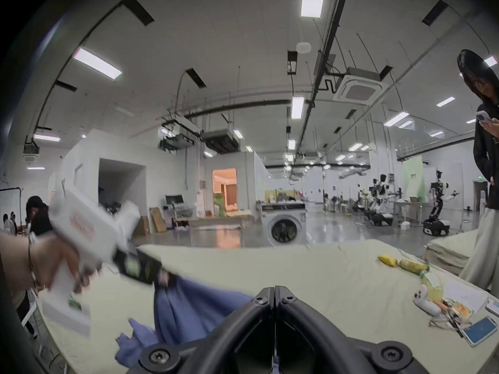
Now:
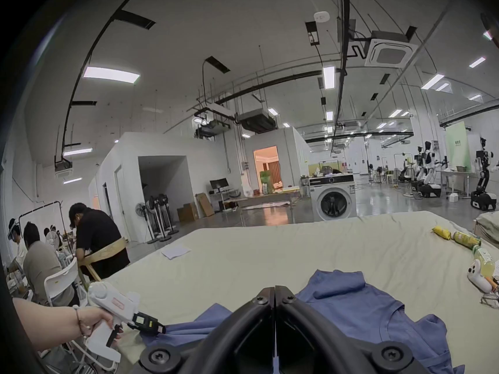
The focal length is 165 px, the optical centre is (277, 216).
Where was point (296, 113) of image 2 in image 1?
[260, 139]
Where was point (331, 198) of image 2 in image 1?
[282, 225]
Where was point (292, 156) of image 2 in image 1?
[250, 180]
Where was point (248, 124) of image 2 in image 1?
[211, 143]
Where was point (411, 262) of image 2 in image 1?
[354, 289]
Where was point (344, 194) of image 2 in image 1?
[295, 221]
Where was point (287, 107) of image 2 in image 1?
[252, 131]
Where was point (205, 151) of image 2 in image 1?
[165, 164]
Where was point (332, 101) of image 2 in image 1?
[296, 131]
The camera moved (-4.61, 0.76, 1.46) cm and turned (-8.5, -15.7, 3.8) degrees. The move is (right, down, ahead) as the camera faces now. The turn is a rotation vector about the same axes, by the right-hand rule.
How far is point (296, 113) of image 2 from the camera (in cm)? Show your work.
Same point in image 1: (260, 139)
Lens distortion: too large to triangulate
Depth: about 813.9 cm
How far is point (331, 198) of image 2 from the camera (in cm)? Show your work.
Same point in image 1: (282, 225)
Lens distortion: small
With the camera's turn undone = (282, 225) rotated by (8.5, 15.7, -3.8) degrees = (329, 198)
Disparity in x = 329 - 331 = -2 px, too small to triangulate
Depth: about 215.7 cm
